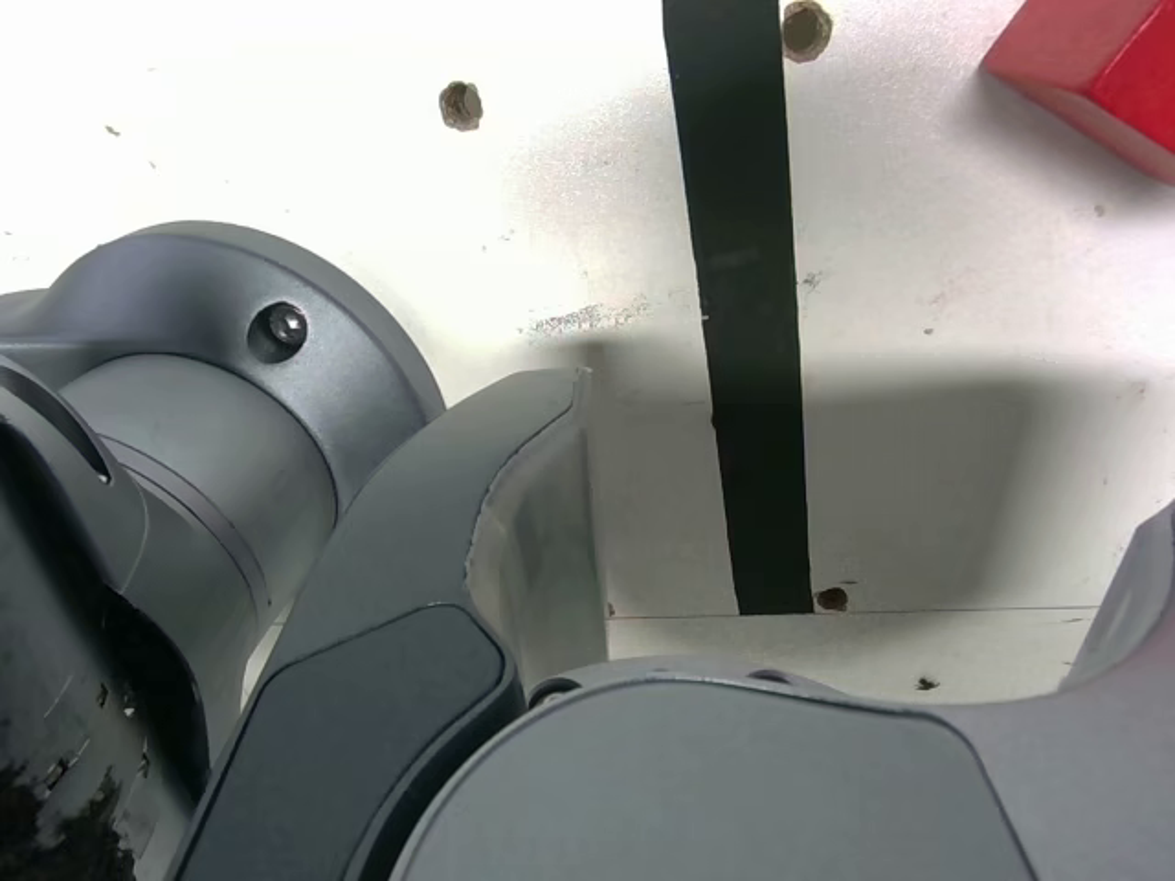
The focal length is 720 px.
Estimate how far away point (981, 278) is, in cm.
14.2
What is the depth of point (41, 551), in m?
0.095
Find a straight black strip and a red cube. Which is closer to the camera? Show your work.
Straight black strip: pixel (751, 331), depth ~ 15.5 cm
Red cube: pixel (1100, 70), depth ~ 8.9 cm
Compare the depths: 8.9 < 15.5
Closer to the camera: red cube
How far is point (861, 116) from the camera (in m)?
0.130
